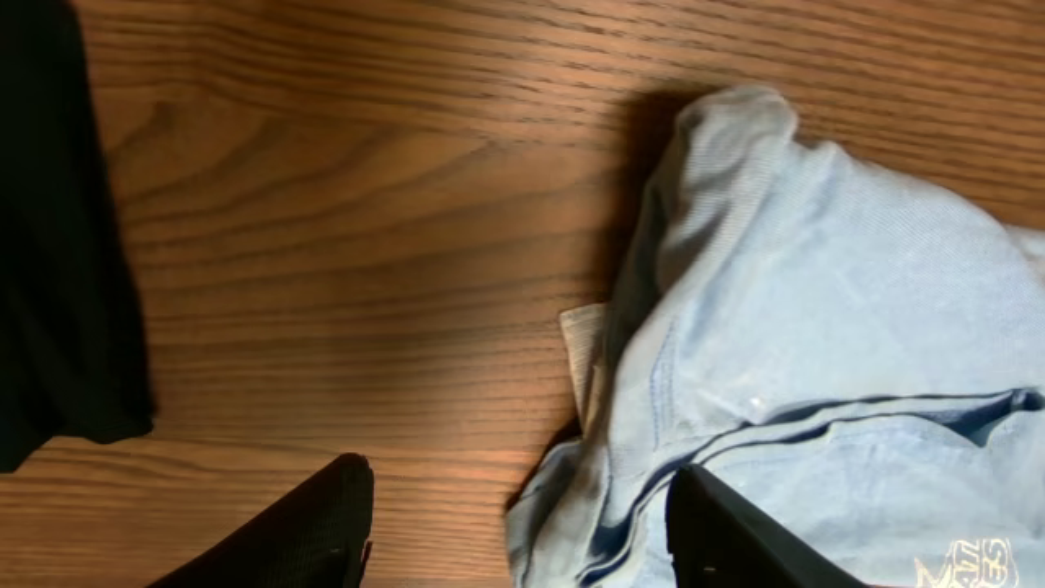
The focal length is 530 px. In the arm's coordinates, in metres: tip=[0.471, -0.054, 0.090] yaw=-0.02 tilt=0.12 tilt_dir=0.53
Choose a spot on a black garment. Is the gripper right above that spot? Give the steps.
Black garment: pixel (74, 374)
Spot straight below the gripper: (493, 289)
Gap right in the image ≈ -0.126 m
Gap up in the image ≈ -0.015 m
Image right, in the arm's axes = (cos(yaw), sin(yaw)) = (cos(-0.02), sin(-0.02)) = (1.000, -0.020)
Image up, in the arm's axes = (-sin(yaw), cos(yaw)) = (0.020, 1.000)
Move = gap right × image right + gap up × image up = -0.126 × (1.000, -0.020) + (-0.015) × (0.020, 1.000) = (-0.126, -0.012) m
New position = tip + move = (0.471, -0.054) + (-0.126, -0.012) = (0.345, -0.066) m
Length of the move = √((-0.126)² + (-0.012)²) = 0.127 m
Lined up (within 0.02 m)? 0.127 ≥ 0.02, so no
